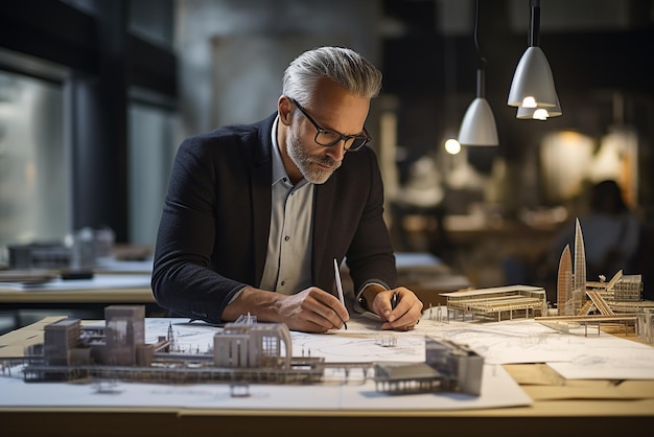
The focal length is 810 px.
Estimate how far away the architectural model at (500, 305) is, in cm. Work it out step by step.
Endpoints: (446, 308), (546, 299)
Physical size ≈ 35.1 cm
Size in the image = sqrt((546 - 446)^2 + (308 - 299)^2) = 100 px
Distance from the camera = focal length * physical size / size in the image = 810 * 35.1 / 100 = 284.3 cm
